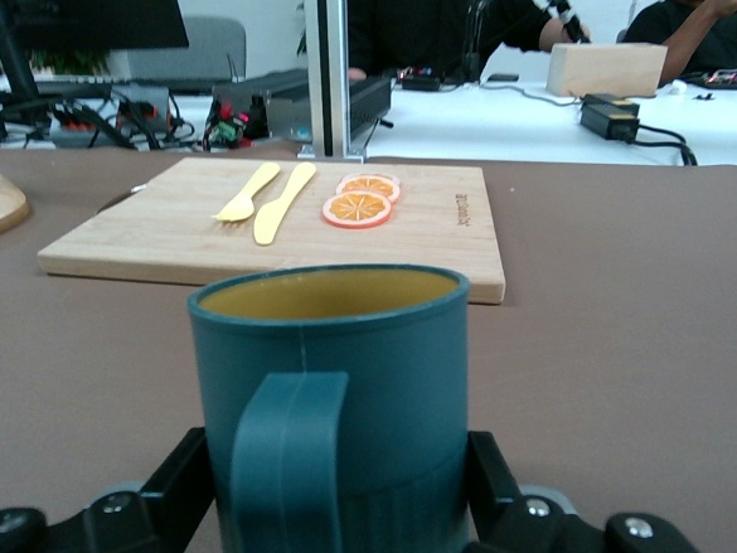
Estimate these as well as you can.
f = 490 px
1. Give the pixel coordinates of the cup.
(343, 412)
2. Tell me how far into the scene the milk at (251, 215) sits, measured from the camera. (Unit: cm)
I don't see the milk anywhere in the frame.
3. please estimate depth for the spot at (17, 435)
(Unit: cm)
About 22 centimetres from the camera.
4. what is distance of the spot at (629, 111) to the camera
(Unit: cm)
73 centimetres, roughly.
